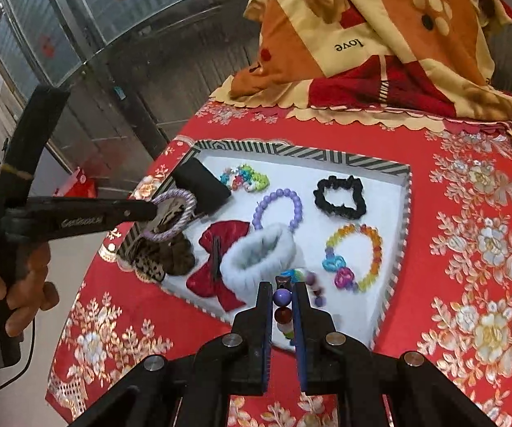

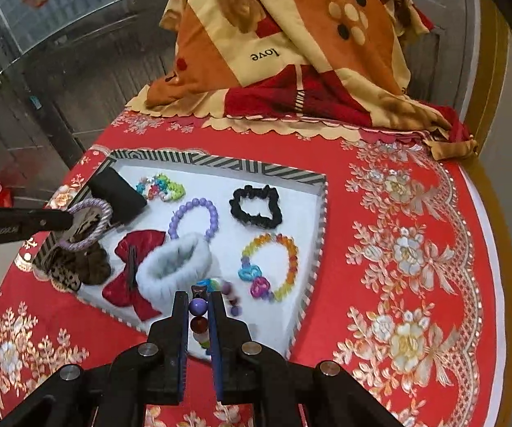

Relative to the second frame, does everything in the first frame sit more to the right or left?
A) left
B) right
B) right
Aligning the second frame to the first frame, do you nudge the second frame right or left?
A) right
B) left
A) right
